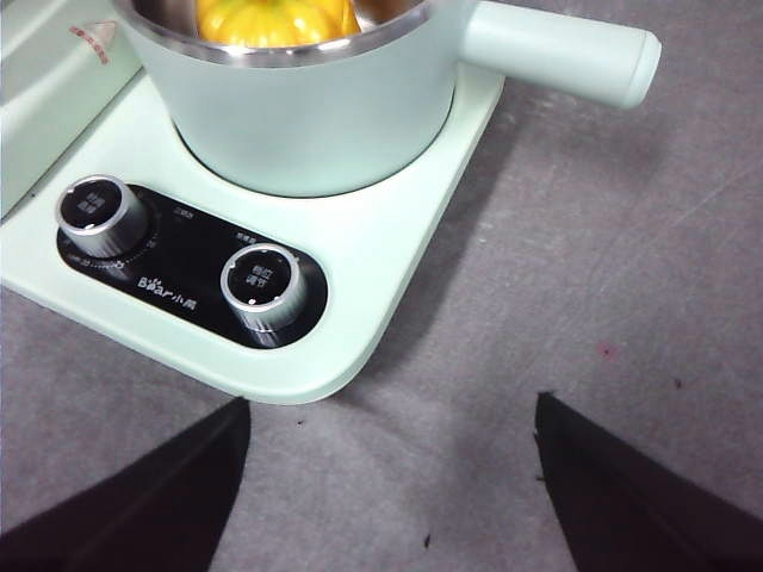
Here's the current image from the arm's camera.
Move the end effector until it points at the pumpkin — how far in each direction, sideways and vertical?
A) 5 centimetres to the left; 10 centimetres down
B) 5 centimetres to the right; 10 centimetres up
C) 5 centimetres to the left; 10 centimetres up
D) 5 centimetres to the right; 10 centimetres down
C
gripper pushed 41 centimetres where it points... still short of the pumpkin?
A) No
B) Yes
A
